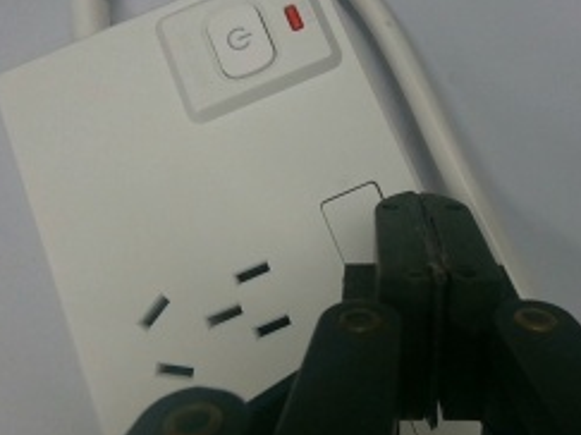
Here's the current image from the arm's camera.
Quick check: how far is the surface at (295, 132) from the surface at (297, 402) in metres? Use a full sentence.
The actual distance between the surface at (295, 132) and the surface at (297, 402) is close to 0.073 m.
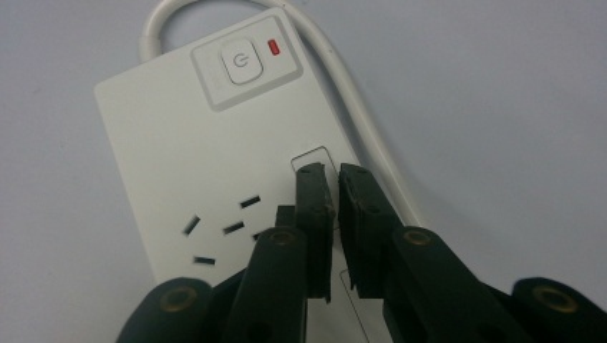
Quick check: how far is the surface at (348, 106) from the surface at (400, 289) in metres? Use a full sentence.
The actual distance between the surface at (348, 106) and the surface at (400, 289) is close to 0.088 m.
